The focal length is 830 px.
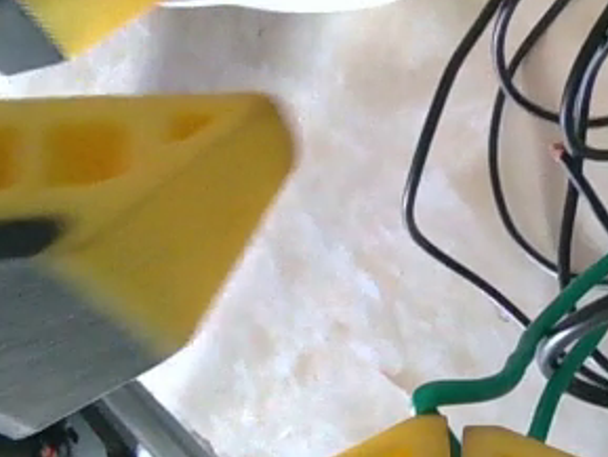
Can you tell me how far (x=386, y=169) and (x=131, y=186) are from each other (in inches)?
8.61

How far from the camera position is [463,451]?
0.271 feet

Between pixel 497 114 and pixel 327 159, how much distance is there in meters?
0.093

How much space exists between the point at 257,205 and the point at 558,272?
152 mm

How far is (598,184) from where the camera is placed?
0.799 feet

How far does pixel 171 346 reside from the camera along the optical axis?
0.127 meters

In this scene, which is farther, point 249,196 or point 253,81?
point 253,81

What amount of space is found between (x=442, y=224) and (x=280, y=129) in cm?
18.0

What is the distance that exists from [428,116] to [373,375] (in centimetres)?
10.0

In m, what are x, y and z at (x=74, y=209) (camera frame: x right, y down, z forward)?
(-0.027, -0.003, 0.106)

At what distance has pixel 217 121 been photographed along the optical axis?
4.61 inches

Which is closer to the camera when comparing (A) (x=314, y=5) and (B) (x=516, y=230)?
(B) (x=516, y=230)

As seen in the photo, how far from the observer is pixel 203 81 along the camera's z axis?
43.7 centimetres

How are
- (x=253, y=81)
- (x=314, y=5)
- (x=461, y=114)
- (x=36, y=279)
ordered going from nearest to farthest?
1. (x=36, y=279)
2. (x=461, y=114)
3. (x=314, y=5)
4. (x=253, y=81)

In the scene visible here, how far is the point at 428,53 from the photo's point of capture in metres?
0.306

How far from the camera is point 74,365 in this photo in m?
0.126

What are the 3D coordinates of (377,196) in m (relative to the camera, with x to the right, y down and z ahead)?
(0.029, -0.012, 0.324)

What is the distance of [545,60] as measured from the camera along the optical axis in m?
0.262

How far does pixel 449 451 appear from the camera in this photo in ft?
0.272

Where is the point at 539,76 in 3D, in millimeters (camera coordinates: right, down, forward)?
(78, -50, 263)

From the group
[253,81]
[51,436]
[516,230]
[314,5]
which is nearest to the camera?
[516,230]

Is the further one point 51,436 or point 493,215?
point 51,436
